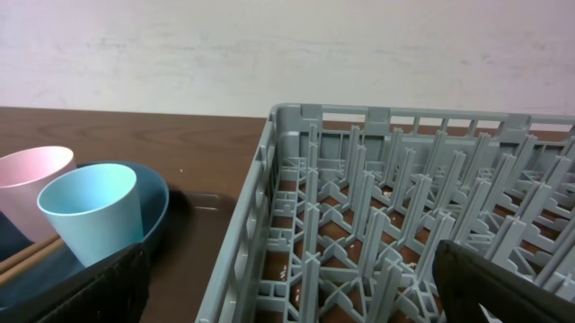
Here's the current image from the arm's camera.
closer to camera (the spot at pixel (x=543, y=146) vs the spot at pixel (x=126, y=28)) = The spot at pixel (x=543, y=146)
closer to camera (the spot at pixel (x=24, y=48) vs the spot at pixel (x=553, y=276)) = The spot at pixel (x=553, y=276)
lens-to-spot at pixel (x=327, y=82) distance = 56.6 cm
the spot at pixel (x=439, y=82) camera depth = 54.6 cm
